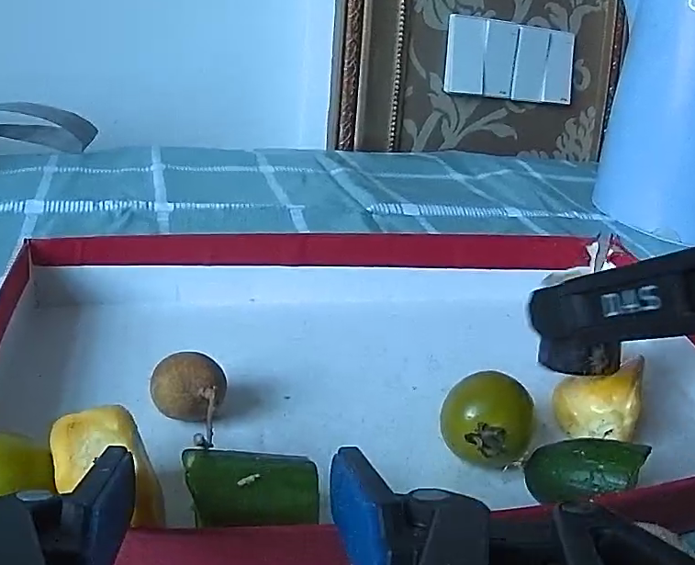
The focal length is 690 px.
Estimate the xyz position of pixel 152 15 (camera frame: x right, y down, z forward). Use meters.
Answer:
(-0.193, -0.278, 0.653)

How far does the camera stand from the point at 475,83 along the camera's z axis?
0.75m

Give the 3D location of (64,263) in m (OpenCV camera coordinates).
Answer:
(-0.132, -0.010, 0.305)

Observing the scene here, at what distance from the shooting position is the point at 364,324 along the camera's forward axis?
32.3 cm

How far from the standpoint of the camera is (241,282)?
1.079 feet

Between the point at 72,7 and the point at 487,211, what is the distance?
0.46m

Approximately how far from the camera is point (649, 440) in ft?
0.88

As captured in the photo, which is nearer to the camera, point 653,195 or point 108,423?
point 108,423

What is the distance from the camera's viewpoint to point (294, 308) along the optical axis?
0.33 meters

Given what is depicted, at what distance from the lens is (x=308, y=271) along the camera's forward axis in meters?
0.34

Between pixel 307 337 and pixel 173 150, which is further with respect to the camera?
pixel 173 150

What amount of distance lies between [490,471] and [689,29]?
44.2 cm

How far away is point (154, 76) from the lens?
67.7 centimetres

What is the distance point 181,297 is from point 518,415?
0.560ft

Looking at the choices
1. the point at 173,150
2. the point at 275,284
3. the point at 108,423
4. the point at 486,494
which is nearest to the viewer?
the point at 108,423

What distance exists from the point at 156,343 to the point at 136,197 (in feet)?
0.70

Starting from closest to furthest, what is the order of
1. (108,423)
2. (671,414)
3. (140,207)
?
(108,423), (671,414), (140,207)

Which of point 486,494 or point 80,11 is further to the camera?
point 80,11

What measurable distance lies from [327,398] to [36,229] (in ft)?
0.79

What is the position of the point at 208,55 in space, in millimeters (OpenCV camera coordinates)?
(-140, -238, 683)

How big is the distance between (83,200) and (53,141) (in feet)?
0.44

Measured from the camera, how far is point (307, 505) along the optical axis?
174 mm

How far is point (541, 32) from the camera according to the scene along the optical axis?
2.466ft
